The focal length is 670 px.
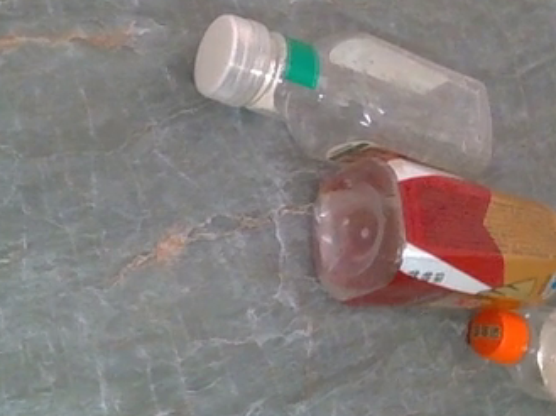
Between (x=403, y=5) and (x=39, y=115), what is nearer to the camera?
(x=39, y=115)

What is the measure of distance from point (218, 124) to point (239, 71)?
0.147 ft

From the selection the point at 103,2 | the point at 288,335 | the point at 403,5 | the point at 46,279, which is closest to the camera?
the point at 46,279

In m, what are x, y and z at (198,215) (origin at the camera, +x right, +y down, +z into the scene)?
(-0.037, 0.003, 0.314)

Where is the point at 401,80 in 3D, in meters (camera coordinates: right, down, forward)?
(0.063, -0.065, 0.334)

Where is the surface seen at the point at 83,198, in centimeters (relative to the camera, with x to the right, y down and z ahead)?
(-8.3, -0.4, 28.3)

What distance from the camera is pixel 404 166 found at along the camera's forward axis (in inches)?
12.37

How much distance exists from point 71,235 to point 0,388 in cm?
6.4

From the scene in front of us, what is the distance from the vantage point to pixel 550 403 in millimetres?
439

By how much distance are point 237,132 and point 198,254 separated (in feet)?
0.221

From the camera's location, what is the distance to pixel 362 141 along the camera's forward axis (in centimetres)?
32.7

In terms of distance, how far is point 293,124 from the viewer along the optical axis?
1.114ft

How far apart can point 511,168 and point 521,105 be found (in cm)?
5.8

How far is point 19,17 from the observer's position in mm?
282

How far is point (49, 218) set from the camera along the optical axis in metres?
0.273

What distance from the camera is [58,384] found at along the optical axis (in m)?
0.263

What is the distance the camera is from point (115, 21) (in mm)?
309

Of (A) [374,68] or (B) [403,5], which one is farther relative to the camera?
(B) [403,5]

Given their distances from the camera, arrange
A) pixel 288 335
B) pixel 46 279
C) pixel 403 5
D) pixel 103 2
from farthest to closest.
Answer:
1. pixel 403 5
2. pixel 288 335
3. pixel 103 2
4. pixel 46 279

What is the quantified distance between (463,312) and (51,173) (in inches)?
10.11

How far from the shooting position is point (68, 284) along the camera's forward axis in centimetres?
27.2

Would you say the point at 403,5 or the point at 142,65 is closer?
the point at 142,65

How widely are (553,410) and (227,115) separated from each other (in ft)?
0.959
